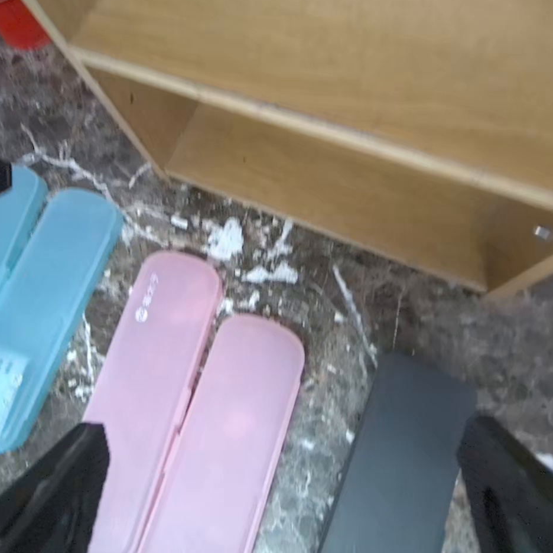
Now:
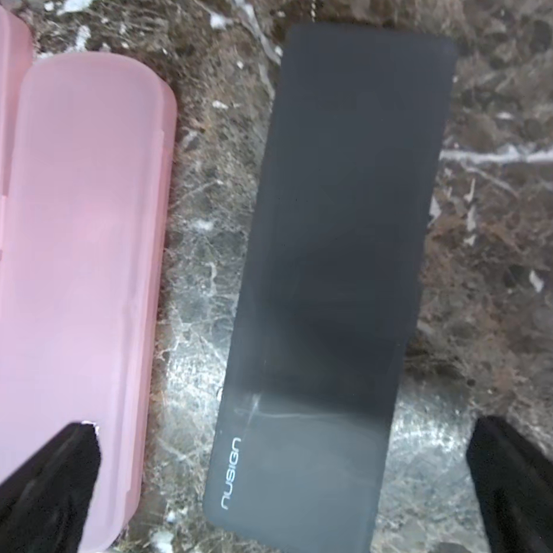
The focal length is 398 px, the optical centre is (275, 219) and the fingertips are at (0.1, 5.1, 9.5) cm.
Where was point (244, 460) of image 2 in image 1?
out of view
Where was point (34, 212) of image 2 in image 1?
[209, 409]
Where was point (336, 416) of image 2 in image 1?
out of view
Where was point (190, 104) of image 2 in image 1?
[313, 362]
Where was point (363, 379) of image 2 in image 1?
out of view
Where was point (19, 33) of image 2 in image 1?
[219, 286]
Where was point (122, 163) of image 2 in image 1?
[272, 395]
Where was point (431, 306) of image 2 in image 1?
[446, 547]
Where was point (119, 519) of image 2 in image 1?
out of view
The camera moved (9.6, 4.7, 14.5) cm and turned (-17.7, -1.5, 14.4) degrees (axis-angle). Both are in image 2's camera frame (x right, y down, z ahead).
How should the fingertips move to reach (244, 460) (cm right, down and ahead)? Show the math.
Same point in image 1: out of view, so can't triangulate
Depth ≈ 16.0 cm
Right of the camera ≈ -1.2 cm
Down from the camera ≈ 9.0 cm
Offset = (right, down, depth) - fingertips = (-1.2, 9.0, 16.0) - (0.1, 5.1, 9.5) = (-1.3, 3.9, 6.5) cm
Would the fingertips close on that exact spot? no
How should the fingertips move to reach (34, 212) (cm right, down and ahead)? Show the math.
Same point in image 1: (209, 409)
Lens distortion: small
Without the rotation = (209, 409) rotated by (17.7, 1.5, -14.4) degrees = (255, 282)
Parallax in x = 255 - 34 = 221 px
Pixels from centre = 255 - 275 = -20 px
Depth = (focal length · move right - pixels from centre · move ahead) / parallax = (398 · 9.6 - (-20) · 14.5) / 221 = (3820.8 - (-290)) / 221 = 4110.8 / 221 = 18.6 cm
Right of the camera = (x - centre x) · depth / focal length = (34 - 275) · 18.6 / 398 = -11.3 cm
Down from the camera = (y - centre y) · depth / focal length = (212 - 219) · 18.6 / 398 = -0.3 cm
Offset = (right, down, depth) - fingertips = (-11.3, -0.3, 18.6) - (0.1, 5.1, 9.5) = (-11.4, -5.4, 9.1) cm
Would the fingertips close on that exact spot? no
